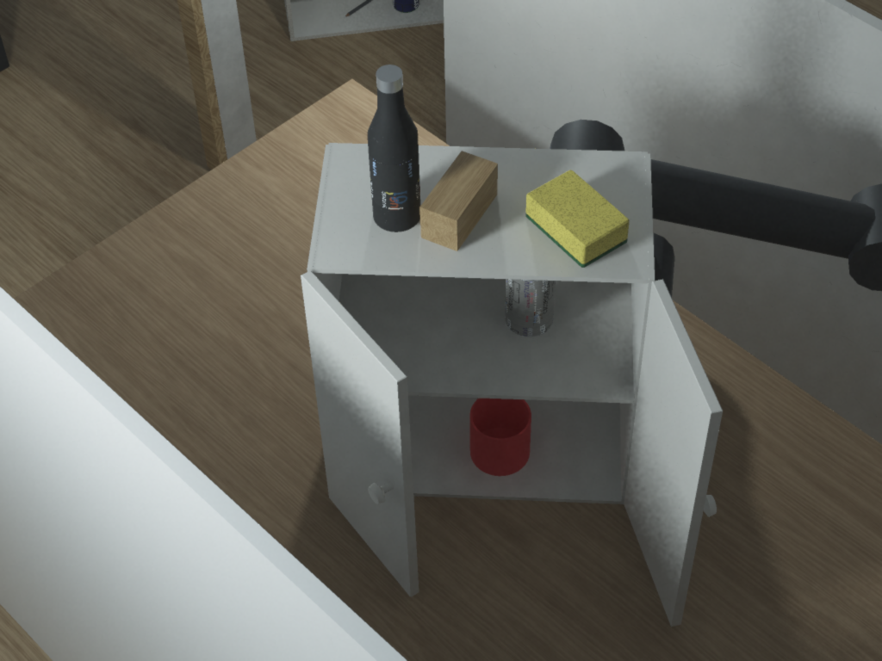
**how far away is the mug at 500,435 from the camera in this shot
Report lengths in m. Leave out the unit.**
2.36

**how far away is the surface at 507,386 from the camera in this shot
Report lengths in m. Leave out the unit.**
2.12

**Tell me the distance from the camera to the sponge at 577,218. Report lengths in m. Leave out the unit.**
1.93

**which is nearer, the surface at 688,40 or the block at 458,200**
block at 458,200

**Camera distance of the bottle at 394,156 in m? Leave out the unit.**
1.88

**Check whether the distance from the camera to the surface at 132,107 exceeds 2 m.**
yes

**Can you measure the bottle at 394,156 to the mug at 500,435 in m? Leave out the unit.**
0.62

